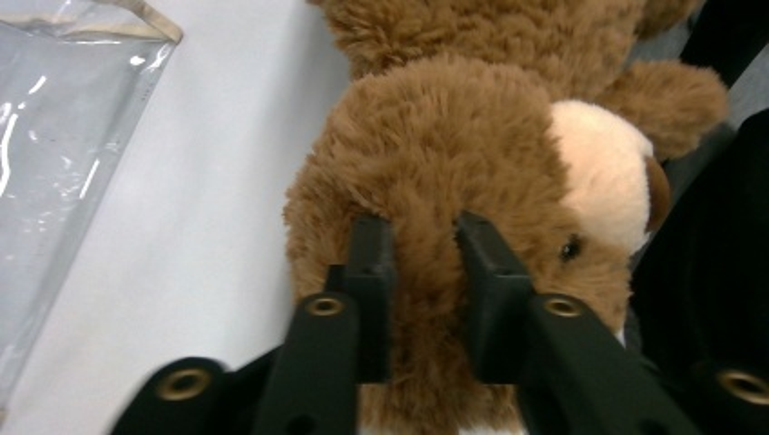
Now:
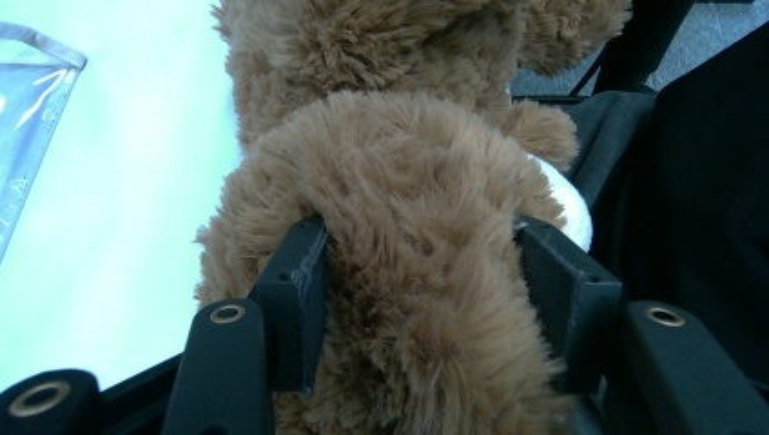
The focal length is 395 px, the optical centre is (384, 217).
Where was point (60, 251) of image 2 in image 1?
[148, 220]
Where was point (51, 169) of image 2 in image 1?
[143, 139]
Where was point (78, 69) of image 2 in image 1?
[174, 44]
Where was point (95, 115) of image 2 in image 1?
[188, 89]
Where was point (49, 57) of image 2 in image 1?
[151, 29]
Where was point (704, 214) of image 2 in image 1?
out of view
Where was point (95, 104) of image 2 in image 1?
[188, 79]
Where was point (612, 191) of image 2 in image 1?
[684, 217]
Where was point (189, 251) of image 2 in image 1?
[276, 233]
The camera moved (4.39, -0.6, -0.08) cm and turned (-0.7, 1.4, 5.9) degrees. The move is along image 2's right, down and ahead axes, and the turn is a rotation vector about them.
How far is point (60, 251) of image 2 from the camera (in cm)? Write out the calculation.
In image 1: (148, 220)
Lens distortion: small
Corrected for the turn = (148, 220) rotated by (0.7, -1.4, -5.9) degrees = (136, 240)
Disparity in x = 136 - 60 = 76 px
Pixels from centre = 136 - 384 = -248 px
Depth = (focal length * move right - pixels from centre * move ahead) / disparity = (395 * 4.39 - (-248) * (-0.08)) / 76 = (1734.05 - 19.84) / 76 = 1714.21 / 76 = 22.6 cm
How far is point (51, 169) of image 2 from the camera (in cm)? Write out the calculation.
In image 1: (143, 139)
Lens distortion: small
Corrected for the turn = (143, 139) rotated by (0.7, -1.4, -5.9) degrees = (122, 159)
Disparity in x = 122 - 51 = 71 px
Pixels from centre = 122 - 384 = -262 px
Depth = (focal length * move right - pixels from centre * move ahead) / disparity = (395 * 4.39 - (-262) * (-0.08)) / 71 = (1734.05 - 20.96) / 71 = 1713.09 / 71 = 24.1 cm
